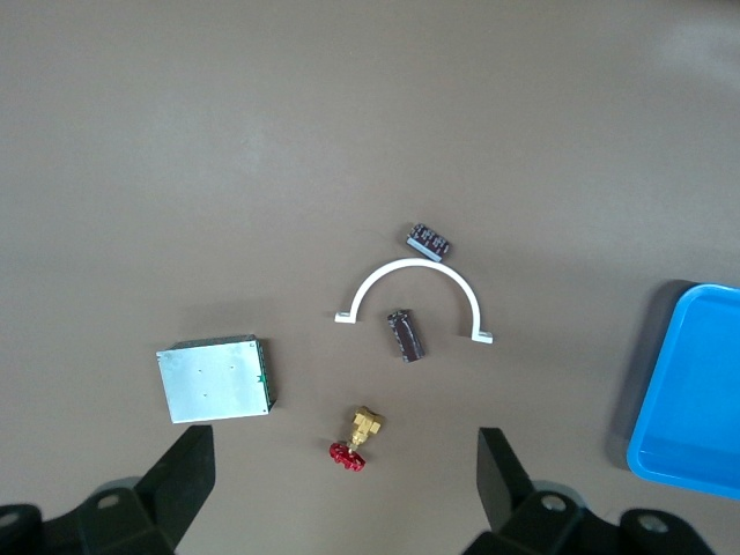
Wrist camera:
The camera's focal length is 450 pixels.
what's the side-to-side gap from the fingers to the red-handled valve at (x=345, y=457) 1.1 inches left.
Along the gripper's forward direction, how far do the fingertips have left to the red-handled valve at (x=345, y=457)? 15.6 inches.
